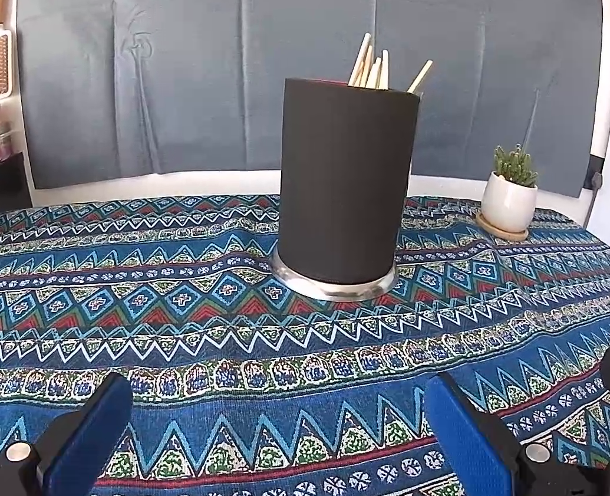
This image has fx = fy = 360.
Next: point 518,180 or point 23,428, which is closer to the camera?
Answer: point 23,428
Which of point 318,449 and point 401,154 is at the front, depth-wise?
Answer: point 318,449
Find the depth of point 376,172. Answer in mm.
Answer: 260 mm
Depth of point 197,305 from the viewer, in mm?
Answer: 264 mm
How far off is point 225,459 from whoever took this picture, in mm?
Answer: 154 mm
